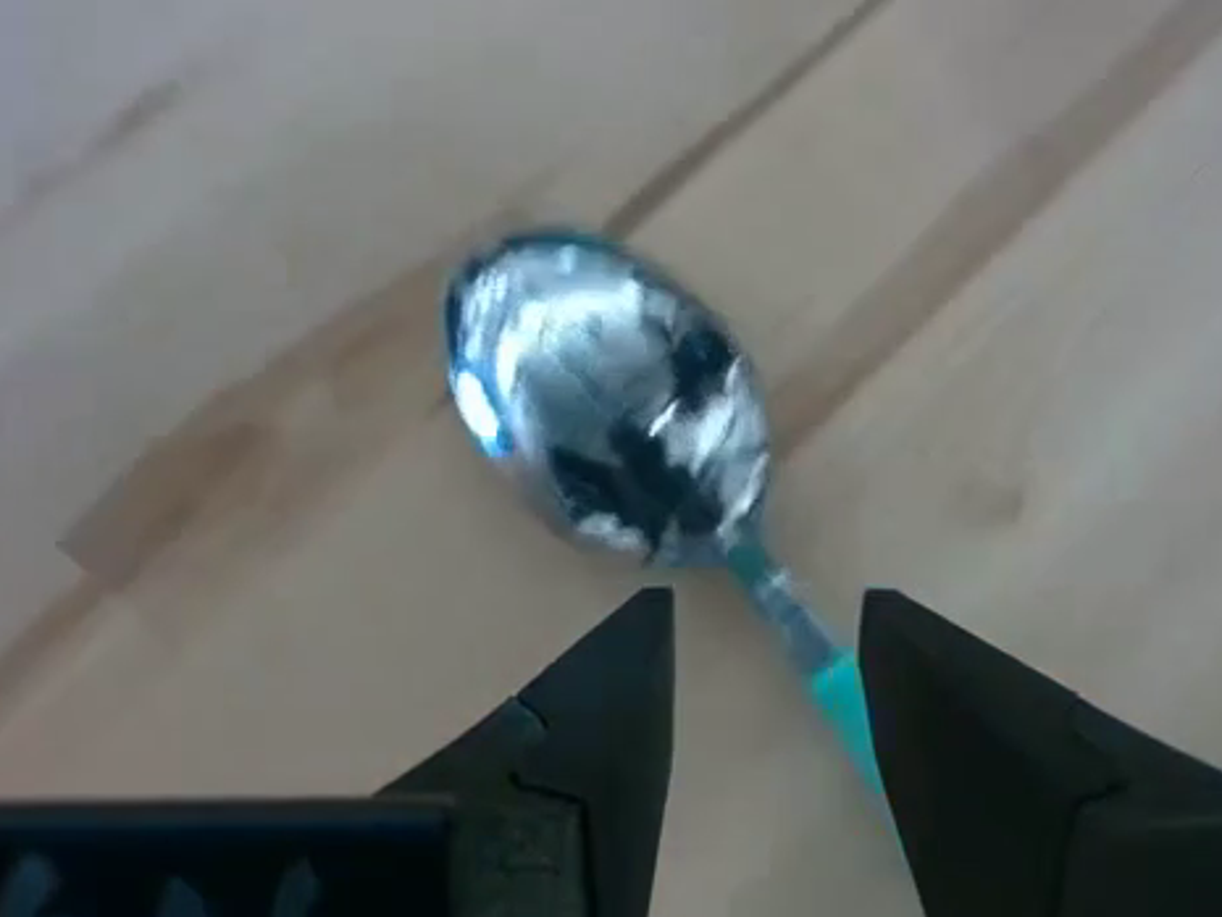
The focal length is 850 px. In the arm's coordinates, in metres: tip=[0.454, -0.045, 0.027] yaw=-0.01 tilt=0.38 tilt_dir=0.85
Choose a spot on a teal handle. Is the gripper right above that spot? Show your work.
Teal handle: pixel (834, 687)
Going straight down, the gripper lands at: (709, 582)
Gap right in the image ≈ 0.020 m
Gap up in the image ≈ -0.018 m
Image right, in the arm's axes = (cos(yaw), sin(yaw)) = (cos(-0.01), sin(-0.01)) = (1.000, -0.010)
Image up, in the arm's axes = (-sin(yaw), cos(yaw)) = (0.010, 1.000)
Move = gap right × image right + gap up × image up = 0.020 × (1.000, -0.010) + (-0.018) × (0.010, 1.000) = (0.020, -0.018) m
Target = tip + move = (0.454, -0.045) + (0.020, -0.018) = (0.474, -0.063) m
Length of the move = √(0.020² + (-0.018)²) = 0.027 m
Lined up (within 0.02 m)? 0.027 ≥ 0.02, so no
